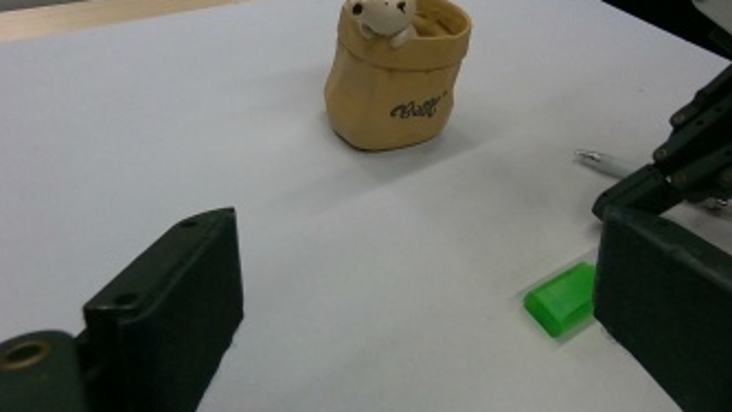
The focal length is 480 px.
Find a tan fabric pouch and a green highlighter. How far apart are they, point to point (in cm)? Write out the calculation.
Tan fabric pouch: pixel (395, 77), depth: about 26.9 cm
Green highlighter: pixel (562, 296), depth: about 22.7 cm
Difference across the image: about 13.9 cm
Depth difference = 26.9 - 22.7 = 4.2 cm
Distance = sqrt(difference across the image^2 + depth difference^2) = sqrt(13.9^2 + 4.2^2) = 14.5 cm
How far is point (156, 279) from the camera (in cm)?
7.1
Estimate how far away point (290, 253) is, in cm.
24.1
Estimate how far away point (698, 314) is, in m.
0.073
